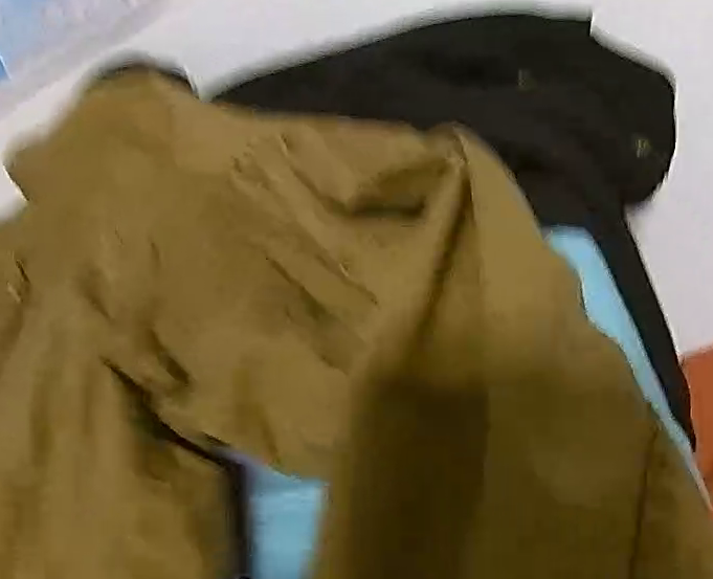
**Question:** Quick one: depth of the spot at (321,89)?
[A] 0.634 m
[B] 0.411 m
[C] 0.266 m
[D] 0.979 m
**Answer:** B

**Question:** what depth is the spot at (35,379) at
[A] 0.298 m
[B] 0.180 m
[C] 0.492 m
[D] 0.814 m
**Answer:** A

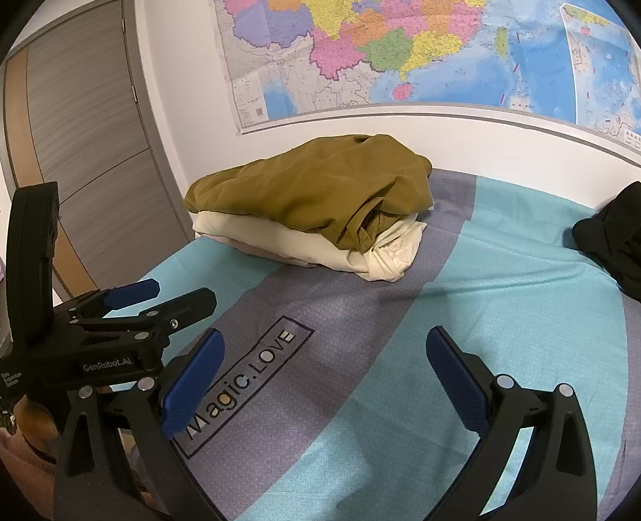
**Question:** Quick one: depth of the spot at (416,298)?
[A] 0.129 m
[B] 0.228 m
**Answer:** B

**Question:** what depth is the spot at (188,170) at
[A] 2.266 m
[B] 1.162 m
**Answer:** B

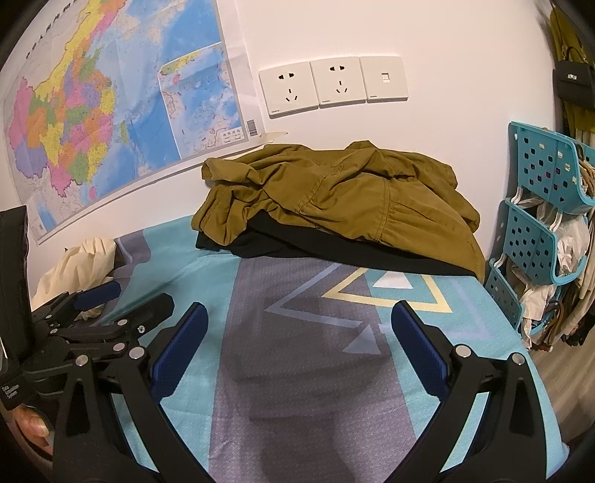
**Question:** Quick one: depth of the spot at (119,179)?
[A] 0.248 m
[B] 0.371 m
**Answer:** B

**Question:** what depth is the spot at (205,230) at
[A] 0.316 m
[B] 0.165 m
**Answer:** A

